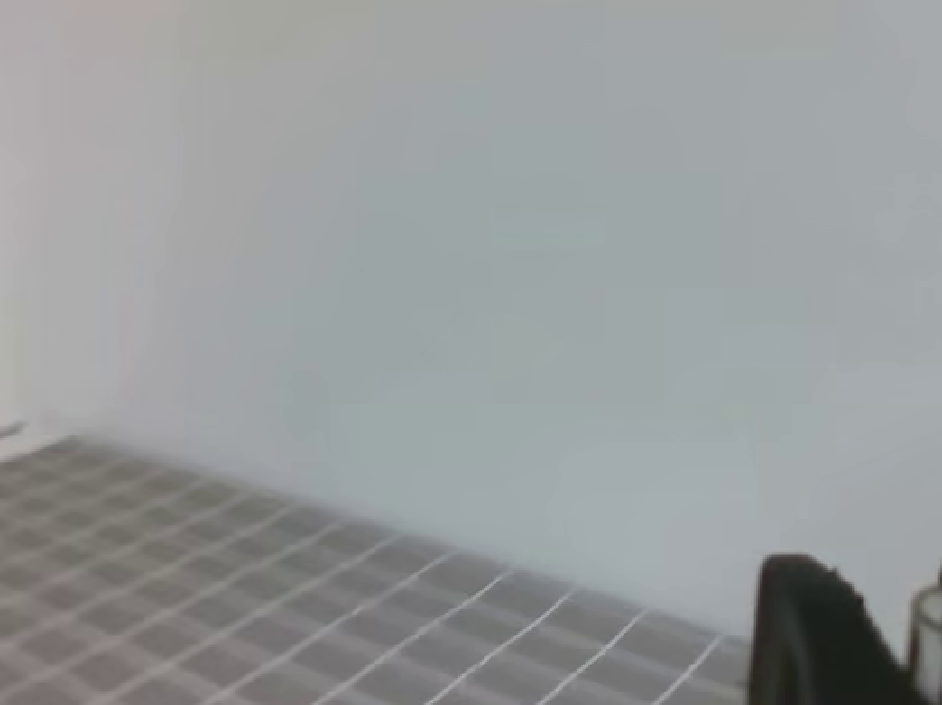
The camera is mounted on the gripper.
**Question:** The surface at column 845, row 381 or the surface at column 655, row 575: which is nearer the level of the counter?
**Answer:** the surface at column 655, row 575

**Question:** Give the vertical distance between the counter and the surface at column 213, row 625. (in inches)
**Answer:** approximately 0.0 inches

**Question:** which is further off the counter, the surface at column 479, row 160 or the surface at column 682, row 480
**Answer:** the surface at column 479, row 160

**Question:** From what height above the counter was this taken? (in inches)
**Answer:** approximately 12.7 inches

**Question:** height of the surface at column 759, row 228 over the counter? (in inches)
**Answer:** approximately 9.2 inches

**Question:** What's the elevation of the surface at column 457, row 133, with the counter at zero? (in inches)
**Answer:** approximately 10.8 inches

